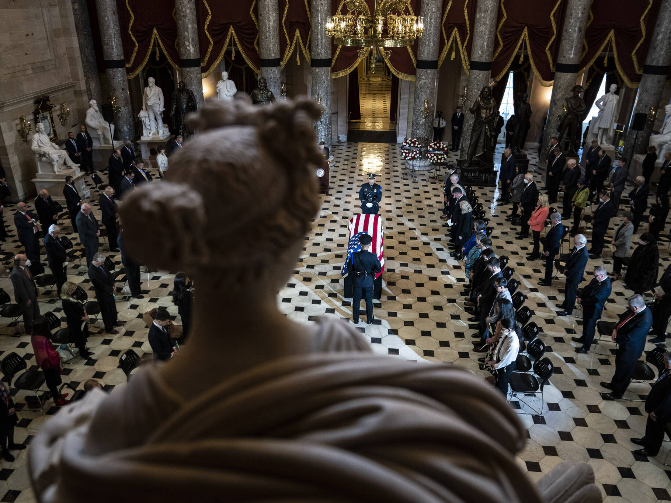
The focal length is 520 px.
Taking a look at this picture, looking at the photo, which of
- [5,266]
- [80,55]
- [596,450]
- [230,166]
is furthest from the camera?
[80,55]

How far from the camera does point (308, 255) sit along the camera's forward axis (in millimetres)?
11347

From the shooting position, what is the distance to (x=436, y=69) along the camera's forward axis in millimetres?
16931

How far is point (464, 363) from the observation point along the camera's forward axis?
802cm

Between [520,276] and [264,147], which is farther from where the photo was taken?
[520,276]

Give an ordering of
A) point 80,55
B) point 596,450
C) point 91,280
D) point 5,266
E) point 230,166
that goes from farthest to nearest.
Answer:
point 80,55, point 5,266, point 91,280, point 596,450, point 230,166

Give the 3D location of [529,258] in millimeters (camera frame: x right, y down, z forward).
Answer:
(4176, 142, 11331)

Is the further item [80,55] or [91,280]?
[80,55]

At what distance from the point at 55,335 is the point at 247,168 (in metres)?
7.75

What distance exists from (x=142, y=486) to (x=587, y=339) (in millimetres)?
8461

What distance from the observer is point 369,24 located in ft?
37.4

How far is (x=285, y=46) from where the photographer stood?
58.2 feet

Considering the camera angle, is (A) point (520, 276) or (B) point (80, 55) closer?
(A) point (520, 276)

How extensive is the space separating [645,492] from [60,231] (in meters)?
12.2

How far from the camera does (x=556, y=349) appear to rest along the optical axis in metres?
8.37

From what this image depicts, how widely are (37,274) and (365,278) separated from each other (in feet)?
21.7

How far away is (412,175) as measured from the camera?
54.4 ft

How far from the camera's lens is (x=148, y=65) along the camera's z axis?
2066 cm

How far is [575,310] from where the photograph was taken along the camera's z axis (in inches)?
372

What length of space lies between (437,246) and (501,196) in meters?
3.70

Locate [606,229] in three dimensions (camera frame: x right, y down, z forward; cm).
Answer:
(557, -46, 1089)

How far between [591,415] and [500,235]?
599 cm

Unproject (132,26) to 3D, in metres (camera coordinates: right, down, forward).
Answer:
(-6.98, -7.74, 17.74)
